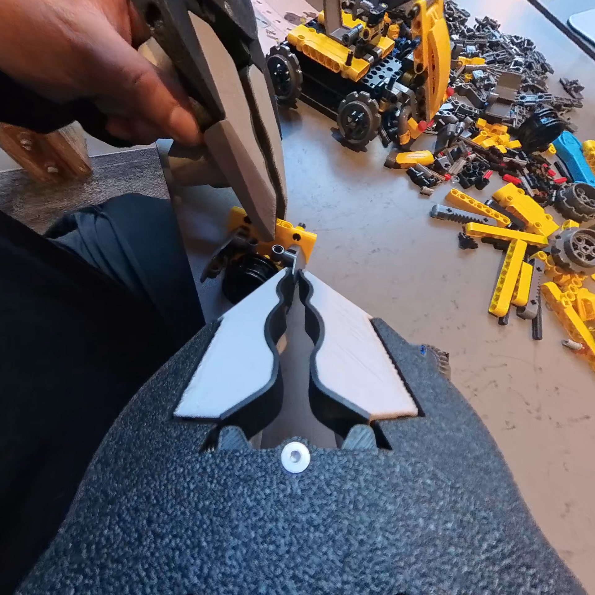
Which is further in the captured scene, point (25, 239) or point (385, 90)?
point (385, 90)

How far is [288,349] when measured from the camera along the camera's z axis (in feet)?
0.53

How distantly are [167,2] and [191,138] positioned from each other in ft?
0.15

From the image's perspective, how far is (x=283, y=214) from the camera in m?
0.16

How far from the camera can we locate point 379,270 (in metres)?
0.19

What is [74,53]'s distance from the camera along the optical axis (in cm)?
11.2

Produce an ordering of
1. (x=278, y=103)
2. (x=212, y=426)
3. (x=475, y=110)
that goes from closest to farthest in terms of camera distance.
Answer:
(x=212, y=426), (x=278, y=103), (x=475, y=110)

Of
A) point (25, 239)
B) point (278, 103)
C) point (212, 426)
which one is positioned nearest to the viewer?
point (212, 426)

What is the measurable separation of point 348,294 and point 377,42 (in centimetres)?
23.2

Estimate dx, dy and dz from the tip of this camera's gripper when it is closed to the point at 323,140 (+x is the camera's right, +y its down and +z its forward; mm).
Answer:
(25, -132, 79)

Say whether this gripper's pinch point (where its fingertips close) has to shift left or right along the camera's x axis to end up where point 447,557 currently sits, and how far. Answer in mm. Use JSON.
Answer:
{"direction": "right", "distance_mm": 24}

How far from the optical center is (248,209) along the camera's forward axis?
141 millimetres

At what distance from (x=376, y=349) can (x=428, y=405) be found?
0.02 metres

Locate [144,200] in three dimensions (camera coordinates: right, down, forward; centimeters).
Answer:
(-19.3, -12.2, 31.4)

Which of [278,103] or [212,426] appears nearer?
[212,426]

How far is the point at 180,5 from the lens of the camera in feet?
0.33

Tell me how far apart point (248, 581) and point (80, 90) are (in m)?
0.21

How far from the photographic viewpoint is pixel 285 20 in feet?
0.94

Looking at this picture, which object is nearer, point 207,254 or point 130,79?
point 130,79

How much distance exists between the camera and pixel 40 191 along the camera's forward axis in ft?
3.02

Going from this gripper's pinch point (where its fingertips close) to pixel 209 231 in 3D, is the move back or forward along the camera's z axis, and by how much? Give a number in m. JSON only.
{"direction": "forward", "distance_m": 0.032}

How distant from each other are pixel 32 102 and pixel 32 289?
0.394 ft

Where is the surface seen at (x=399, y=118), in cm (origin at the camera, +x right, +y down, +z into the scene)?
(8.6, -15.0, 20.9)

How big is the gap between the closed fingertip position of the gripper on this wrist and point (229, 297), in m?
0.05

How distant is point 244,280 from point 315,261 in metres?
0.06

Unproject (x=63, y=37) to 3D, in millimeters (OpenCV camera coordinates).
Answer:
(-101, -112, 108)

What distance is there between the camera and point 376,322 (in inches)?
3.76
